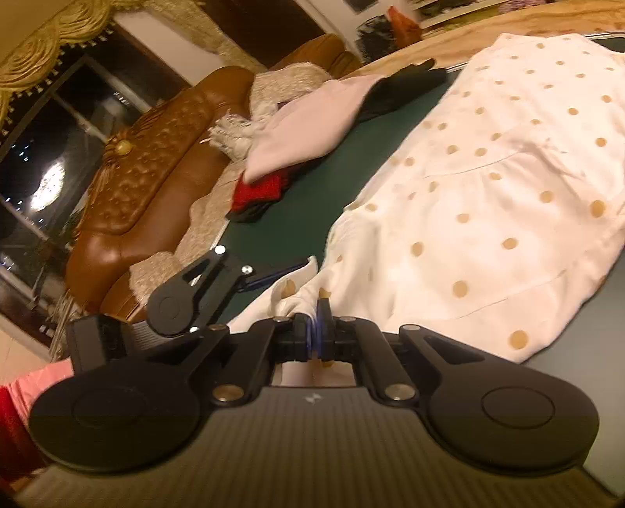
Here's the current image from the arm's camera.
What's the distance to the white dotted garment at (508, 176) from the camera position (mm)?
237
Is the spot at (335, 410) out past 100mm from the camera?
Nope.
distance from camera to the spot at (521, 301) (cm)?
17.4
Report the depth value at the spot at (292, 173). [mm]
533
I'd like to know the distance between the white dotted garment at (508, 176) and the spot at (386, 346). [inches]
9.8
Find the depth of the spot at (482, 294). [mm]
200
